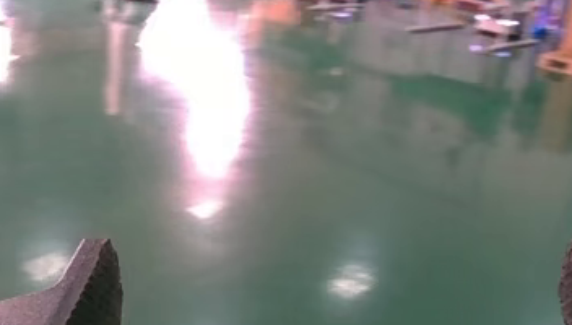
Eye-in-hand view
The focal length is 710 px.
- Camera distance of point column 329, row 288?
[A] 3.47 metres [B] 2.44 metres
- B
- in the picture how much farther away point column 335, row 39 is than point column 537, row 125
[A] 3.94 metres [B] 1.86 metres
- B
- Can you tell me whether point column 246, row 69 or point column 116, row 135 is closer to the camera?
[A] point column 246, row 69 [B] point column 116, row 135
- B
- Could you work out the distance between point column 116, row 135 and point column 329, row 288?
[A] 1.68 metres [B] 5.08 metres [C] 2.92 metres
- A
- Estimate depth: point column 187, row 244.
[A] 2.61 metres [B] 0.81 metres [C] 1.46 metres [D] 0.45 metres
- A
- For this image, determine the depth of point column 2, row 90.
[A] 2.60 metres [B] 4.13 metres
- B
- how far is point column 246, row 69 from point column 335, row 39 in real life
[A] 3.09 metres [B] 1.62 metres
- B
